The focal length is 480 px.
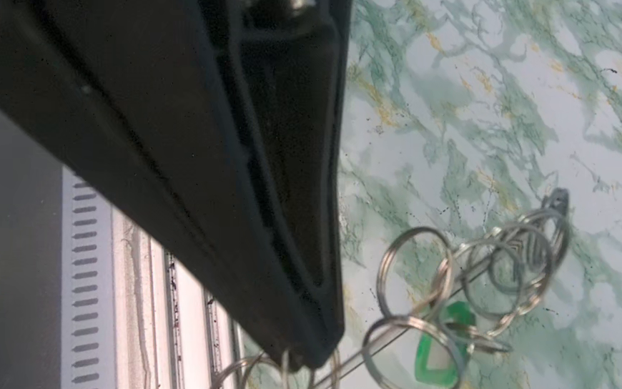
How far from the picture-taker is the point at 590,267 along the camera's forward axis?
0.443 meters

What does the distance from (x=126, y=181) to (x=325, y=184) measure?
0.143 feet

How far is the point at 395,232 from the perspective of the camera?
44.6cm

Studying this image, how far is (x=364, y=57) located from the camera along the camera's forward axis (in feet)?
1.694

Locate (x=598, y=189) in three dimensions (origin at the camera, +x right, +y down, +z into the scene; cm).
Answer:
(29.9, -0.5, 47.6)

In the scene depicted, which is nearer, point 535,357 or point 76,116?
point 76,116

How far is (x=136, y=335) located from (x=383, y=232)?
22.6cm

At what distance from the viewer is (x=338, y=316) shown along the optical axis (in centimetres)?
10.7

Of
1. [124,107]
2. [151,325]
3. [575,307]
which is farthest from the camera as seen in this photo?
[575,307]

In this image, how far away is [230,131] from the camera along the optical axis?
0.251 feet

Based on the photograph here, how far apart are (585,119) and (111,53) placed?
0.549 metres

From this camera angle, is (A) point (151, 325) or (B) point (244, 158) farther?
(A) point (151, 325)

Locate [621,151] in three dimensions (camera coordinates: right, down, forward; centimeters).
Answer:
(33.5, -4.3, 49.5)

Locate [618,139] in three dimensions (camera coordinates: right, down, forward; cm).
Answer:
(33.5, -5.6, 50.1)

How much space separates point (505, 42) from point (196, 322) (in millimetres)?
433

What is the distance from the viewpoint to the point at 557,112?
50.8 cm

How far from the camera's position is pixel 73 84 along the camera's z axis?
7.8 centimetres

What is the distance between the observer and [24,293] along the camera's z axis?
0.405m

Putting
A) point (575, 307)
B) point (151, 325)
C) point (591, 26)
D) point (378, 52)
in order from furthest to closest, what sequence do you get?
point (591, 26)
point (378, 52)
point (575, 307)
point (151, 325)

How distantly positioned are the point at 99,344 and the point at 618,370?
444 mm

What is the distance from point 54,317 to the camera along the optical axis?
0.399m
